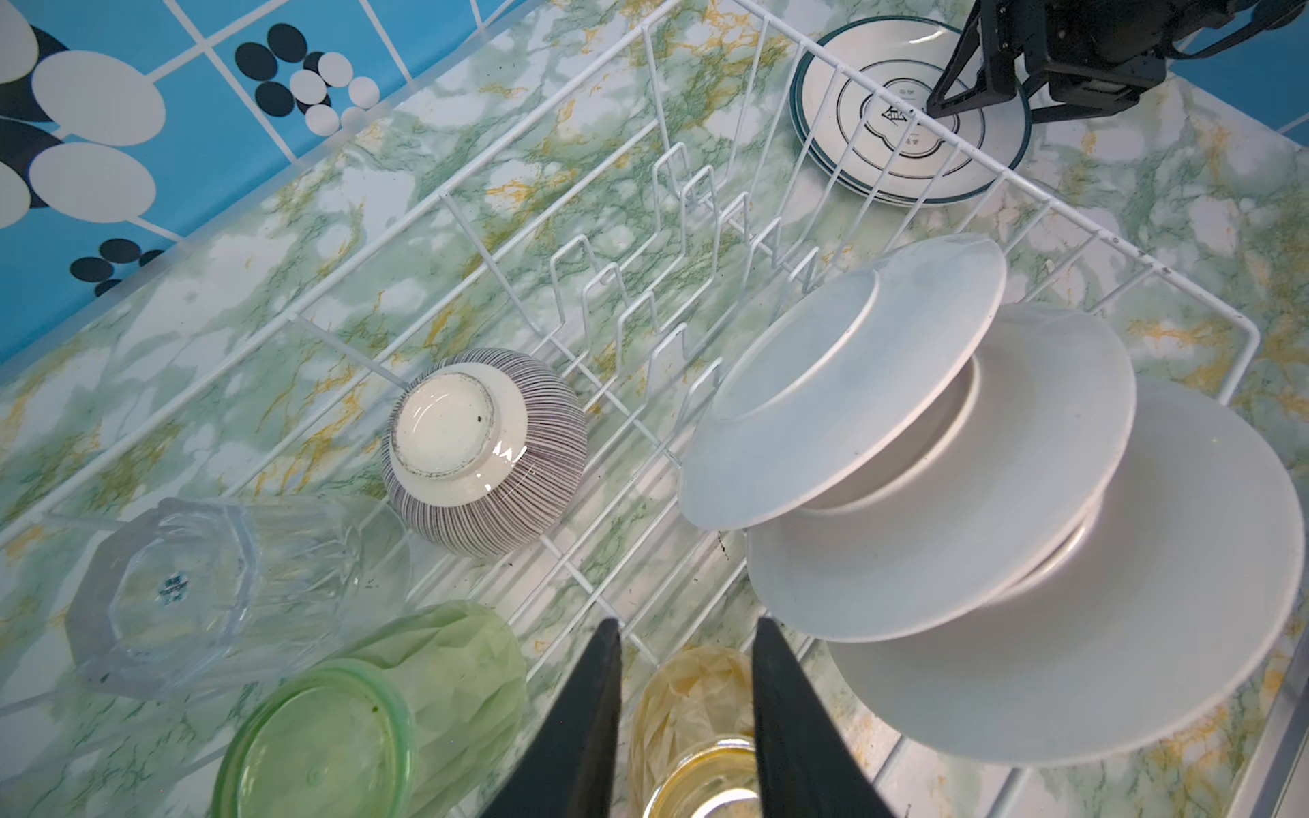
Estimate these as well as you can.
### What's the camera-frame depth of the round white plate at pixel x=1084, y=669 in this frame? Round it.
5 inches

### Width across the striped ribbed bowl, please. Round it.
4 inches

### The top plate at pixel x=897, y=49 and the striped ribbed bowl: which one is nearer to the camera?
the striped ribbed bowl

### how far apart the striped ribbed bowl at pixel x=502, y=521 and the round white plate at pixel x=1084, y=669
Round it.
9 inches

